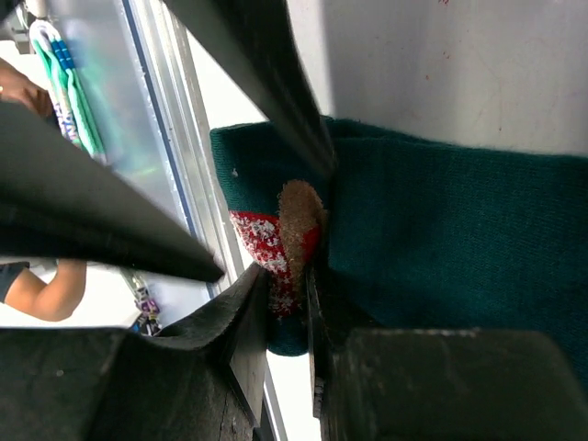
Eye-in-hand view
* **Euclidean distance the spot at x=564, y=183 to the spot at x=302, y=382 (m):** 0.204
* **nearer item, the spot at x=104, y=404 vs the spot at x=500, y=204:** spot at x=104, y=404
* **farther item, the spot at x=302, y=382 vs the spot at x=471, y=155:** spot at x=302, y=382
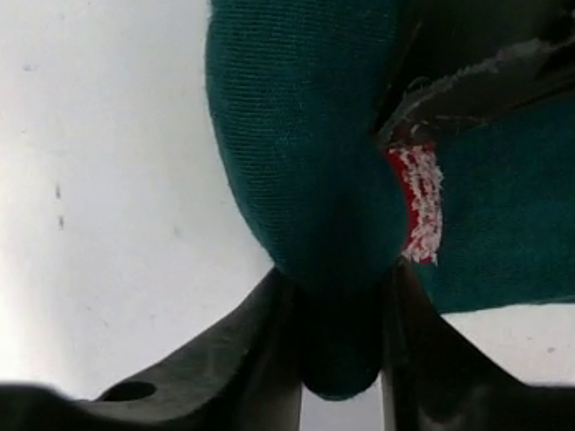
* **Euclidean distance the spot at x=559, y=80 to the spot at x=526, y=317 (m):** 0.091
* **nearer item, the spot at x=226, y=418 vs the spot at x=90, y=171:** spot at x=226, y=418
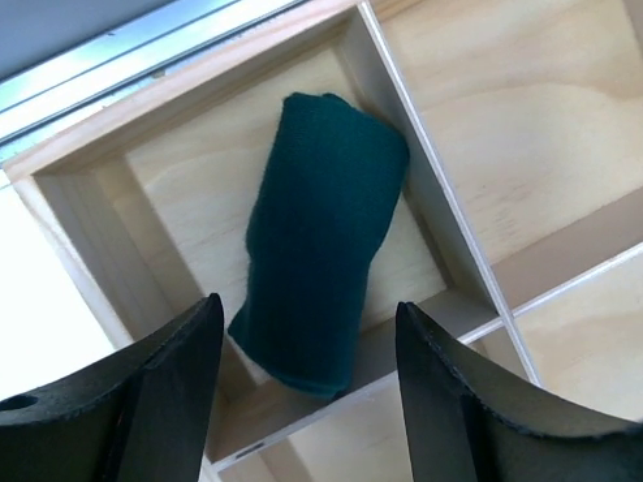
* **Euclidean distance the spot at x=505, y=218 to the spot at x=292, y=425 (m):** 0.114
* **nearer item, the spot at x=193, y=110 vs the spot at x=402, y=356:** spot at x=402, y=356
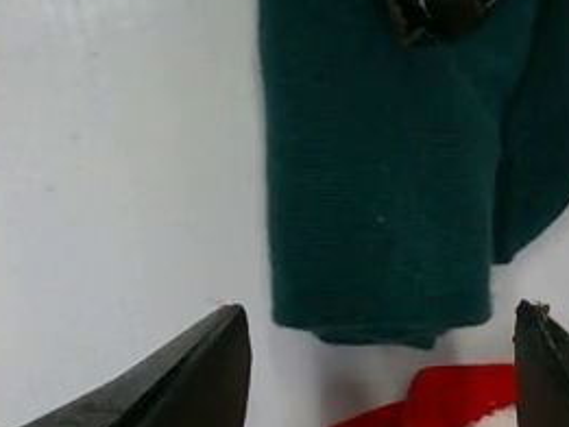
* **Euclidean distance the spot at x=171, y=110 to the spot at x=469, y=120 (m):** 0.068
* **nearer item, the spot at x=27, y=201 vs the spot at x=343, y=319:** spot at x=343, y=319
